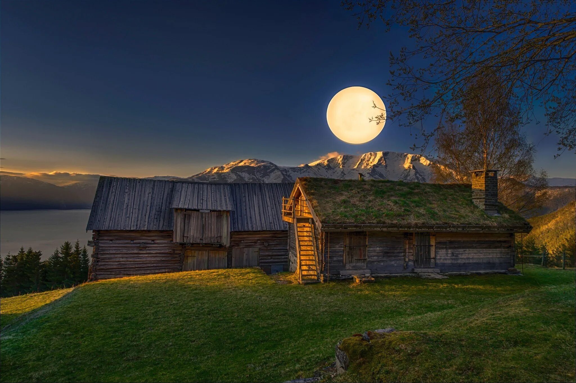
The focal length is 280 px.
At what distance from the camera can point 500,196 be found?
88.7 ft

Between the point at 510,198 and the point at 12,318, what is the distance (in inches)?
1477

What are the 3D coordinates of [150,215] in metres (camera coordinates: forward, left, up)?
(25.36, 12.49, -2.19)

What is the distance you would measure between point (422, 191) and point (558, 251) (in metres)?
19.3

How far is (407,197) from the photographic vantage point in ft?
65.1

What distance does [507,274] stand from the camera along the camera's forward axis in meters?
18.5

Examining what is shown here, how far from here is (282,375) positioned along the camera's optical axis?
257 inches

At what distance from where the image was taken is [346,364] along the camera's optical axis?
19.2ft

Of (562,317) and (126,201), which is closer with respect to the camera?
(562,317)

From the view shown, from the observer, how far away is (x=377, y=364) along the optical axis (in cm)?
537

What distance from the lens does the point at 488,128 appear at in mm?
23438

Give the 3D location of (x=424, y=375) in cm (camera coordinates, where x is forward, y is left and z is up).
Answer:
(477, -233, -314)

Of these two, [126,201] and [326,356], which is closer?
[326,356]

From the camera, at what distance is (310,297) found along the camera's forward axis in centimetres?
1345

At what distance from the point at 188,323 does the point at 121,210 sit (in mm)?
18859

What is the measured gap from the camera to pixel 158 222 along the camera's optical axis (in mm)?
25188

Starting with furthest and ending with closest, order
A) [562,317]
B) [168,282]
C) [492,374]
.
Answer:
[168,282] > [562,317] > [492,374]

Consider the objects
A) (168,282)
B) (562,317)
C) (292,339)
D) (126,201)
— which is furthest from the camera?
(126,201)

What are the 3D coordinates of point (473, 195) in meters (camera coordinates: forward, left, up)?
(20.17, -13.38, -0.26)

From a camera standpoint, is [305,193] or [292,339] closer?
[292,339]

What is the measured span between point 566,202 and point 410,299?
4947 cm

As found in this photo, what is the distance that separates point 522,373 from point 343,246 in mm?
12781

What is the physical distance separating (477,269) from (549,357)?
1581cm
